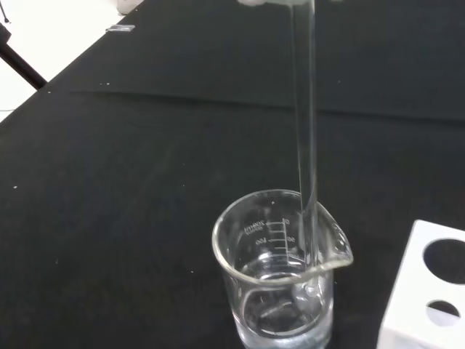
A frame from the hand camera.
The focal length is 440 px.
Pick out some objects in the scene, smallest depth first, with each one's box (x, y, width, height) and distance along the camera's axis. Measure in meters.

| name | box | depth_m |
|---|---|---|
| glass beaker | [212, 190, 141, 159] | 0.250 |
| small clear plastic piece | [106, 25, 29, 7] | 0.718 |

